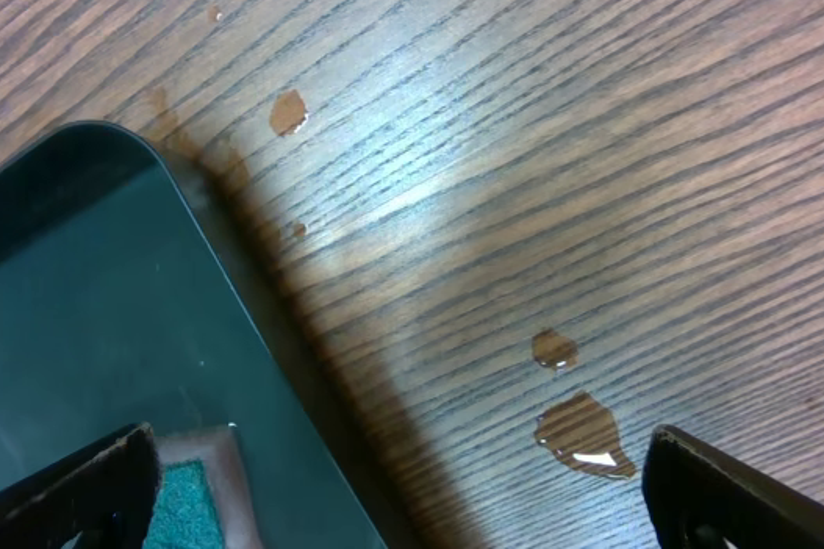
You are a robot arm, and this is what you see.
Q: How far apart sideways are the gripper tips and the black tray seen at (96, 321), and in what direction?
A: left: 11.4 cm
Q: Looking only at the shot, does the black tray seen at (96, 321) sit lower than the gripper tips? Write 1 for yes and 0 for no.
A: 0
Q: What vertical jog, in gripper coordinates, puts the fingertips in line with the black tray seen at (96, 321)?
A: down: 2.7 cm
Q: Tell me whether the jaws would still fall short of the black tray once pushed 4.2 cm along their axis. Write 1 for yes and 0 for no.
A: 1
